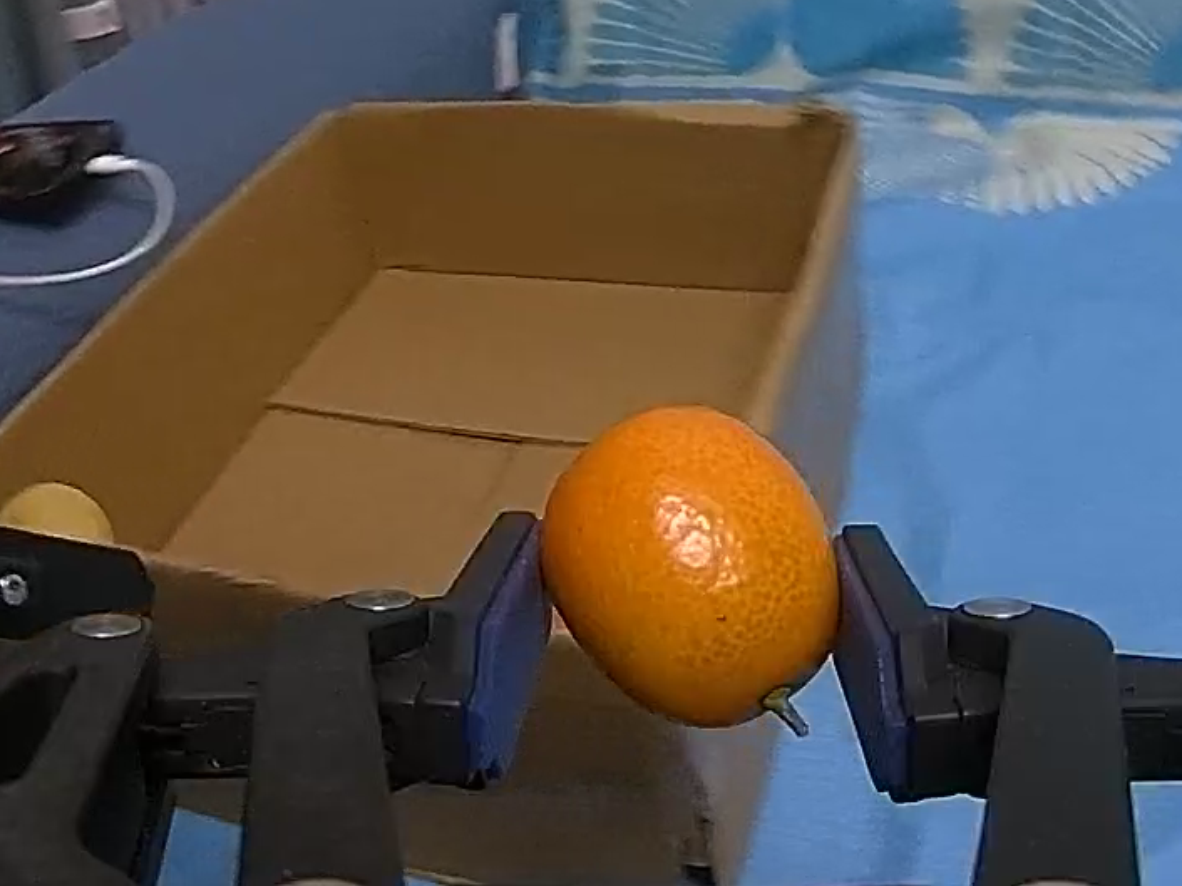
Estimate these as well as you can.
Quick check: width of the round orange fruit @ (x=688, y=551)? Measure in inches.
1.4 inches

